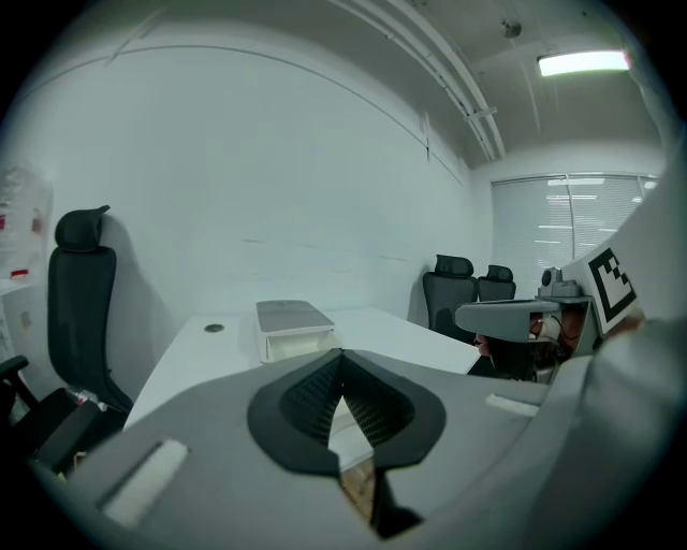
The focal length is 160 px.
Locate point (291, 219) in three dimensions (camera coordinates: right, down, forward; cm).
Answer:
(-22.4, -22.7, 65.9)

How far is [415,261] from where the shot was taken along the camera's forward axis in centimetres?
114.8

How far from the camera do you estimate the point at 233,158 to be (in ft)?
1.609

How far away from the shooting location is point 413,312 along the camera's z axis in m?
1.206

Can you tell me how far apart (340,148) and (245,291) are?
2.746 feet

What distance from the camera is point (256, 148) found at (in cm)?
52.8

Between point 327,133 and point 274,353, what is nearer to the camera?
point 274,353

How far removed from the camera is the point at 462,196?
1.593 metres

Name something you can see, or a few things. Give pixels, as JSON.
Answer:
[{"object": "strip light", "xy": [582, 62]}]

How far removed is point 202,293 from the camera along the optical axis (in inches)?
19.73

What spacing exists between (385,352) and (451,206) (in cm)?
166.9

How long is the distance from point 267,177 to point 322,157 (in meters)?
0.292

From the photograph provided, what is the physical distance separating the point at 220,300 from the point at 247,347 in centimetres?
28.0

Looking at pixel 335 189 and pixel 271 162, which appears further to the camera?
pixel 335 189

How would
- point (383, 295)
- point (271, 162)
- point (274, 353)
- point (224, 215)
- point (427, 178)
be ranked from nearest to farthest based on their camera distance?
point (274, 353) < point (224, 215) < point (271, 162) < point (383, 295) < point (427, 178)

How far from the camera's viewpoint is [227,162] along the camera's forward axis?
481 millimetres

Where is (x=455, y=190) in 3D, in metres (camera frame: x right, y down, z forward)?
(1.248, -0.915, 1.483)

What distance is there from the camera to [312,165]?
67.2cm
